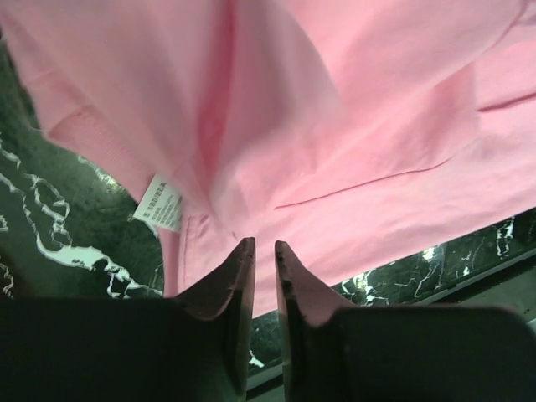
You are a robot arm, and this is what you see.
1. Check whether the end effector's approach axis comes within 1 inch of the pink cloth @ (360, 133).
no
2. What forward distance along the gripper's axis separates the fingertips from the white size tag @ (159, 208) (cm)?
3.1
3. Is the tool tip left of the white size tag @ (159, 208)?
no
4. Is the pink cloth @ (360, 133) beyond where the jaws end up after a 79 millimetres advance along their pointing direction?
no
